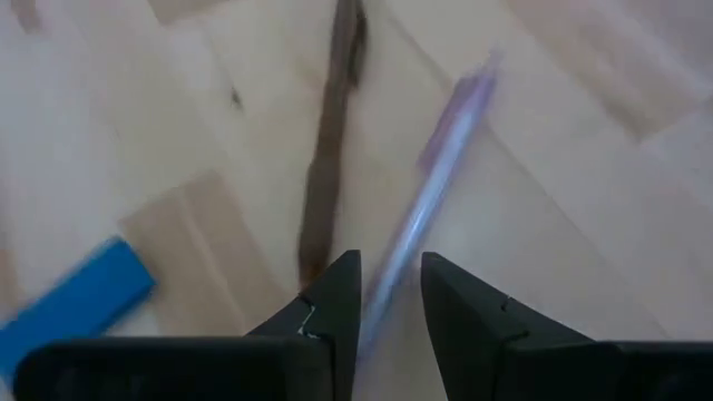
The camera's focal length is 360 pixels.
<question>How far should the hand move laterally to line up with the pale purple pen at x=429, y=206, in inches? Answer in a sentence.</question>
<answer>Compared with the fingertips, the pale purple pen at x=429, y=206 sits off to the side by 0.5 inches right.</answer>
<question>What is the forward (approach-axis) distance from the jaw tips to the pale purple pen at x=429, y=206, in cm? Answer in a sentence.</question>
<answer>The fingertips would draw even with the pale purple pen at x=429, y=206 after a forward move of 2.0 centimeters.</answer>
